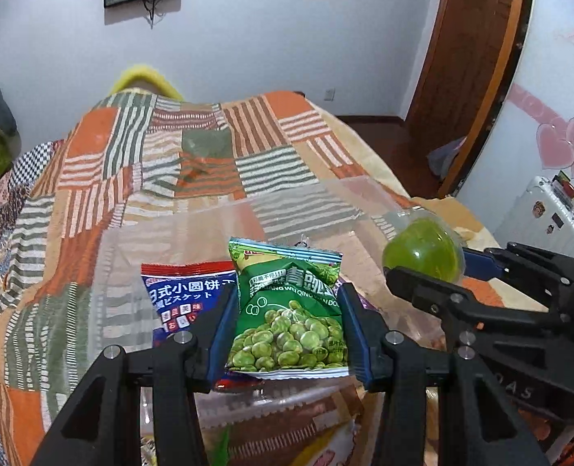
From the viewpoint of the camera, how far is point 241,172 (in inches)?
17.61

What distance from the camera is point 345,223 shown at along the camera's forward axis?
285 millimetres

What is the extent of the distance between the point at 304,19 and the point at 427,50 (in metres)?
1.135

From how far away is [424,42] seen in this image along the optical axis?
1.389 m

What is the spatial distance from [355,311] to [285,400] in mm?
118

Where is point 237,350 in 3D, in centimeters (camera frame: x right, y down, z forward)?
(-2.0, 4.7, 9.0)

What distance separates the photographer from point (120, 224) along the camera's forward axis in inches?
11.47

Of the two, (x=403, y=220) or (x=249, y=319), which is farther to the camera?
(x=403, y=220)

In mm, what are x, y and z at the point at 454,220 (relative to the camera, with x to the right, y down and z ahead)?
(236, -16, 297)

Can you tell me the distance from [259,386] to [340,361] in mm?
106

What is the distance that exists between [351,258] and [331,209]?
8.7 cm

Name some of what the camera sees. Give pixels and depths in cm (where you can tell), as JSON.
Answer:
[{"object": "green jelly cup", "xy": [422, 254], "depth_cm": 12.7}, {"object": "blue biscuit packet", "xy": [184, 301], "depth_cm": 16.1}, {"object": "patchwork bed", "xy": [135, 158], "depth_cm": 40.1}, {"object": "clear plastic bin", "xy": [216, 223]}, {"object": "green pea packet", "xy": [290, 317], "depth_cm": 9.3}]

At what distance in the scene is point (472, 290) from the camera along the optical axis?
0.702ft

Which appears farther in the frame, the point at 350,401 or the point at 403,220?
the point at 403,220

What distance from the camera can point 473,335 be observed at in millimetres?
69

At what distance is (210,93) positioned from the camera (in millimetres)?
1265

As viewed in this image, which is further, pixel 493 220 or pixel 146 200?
pixel 493 220

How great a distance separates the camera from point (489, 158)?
0.888m
